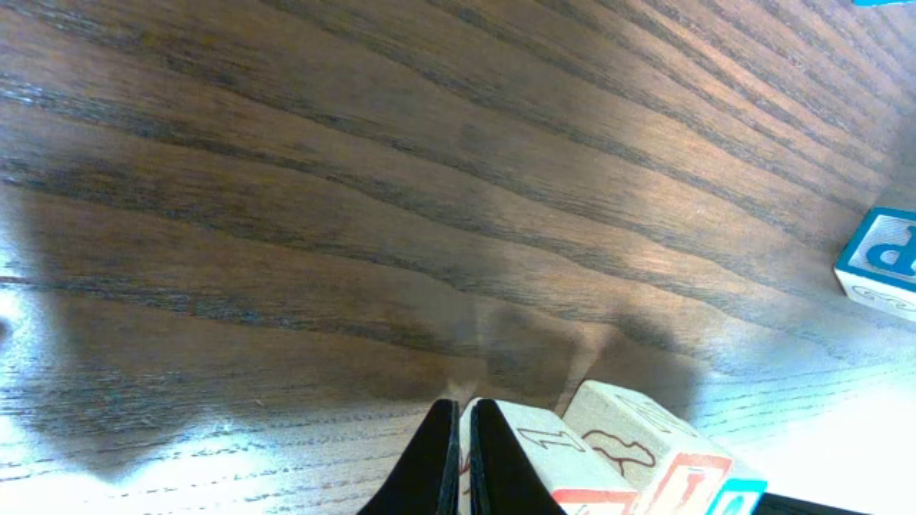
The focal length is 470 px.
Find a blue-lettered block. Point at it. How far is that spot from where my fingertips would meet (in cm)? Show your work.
Where the fingertips would meet: at (457, 422), depth ≈ 9.5 cm
Blue-lettered block: at (880, 258), depth ≈ 16.7 cm
Forward = object depth − fingertip depth = 16.7 − 9.5 = 7.2 cm
Right of the fingertips ≈ 15.3 cm
Down from the fingertips ≈ -3.4 cm
Total distance = √(forward² + right² + down²) = √(7.2² + 15.3² + (-3.4)²) = 17.2 cm
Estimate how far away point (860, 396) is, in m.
0.246
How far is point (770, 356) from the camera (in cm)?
17.8
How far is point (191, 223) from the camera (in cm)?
6.9
